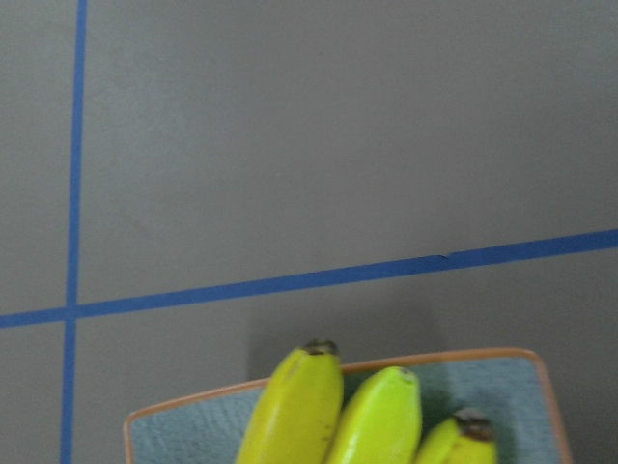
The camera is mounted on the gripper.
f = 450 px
<question>Checking: how far is the spot at pixel (35, 43) from the spot at pixel (469, 256)?
A. 41 centimetres B. 23 centimetres</question>
<answer>A.</answer>
<question>Give me the depth of the spot at pixel (361, 171).
A. 30 centimetres B. 18 centimetres</question>
<answer>A.</answer>
<question>I'm trying to figure out how much farther back the spot at pixel (35, 43) is than the spot at pixel (317, 312). Any idea?
A. 4 centimetres B. 2 centimetres C. 7 centimetres D. 11 centimetres</question>
<answer>D.</answer>
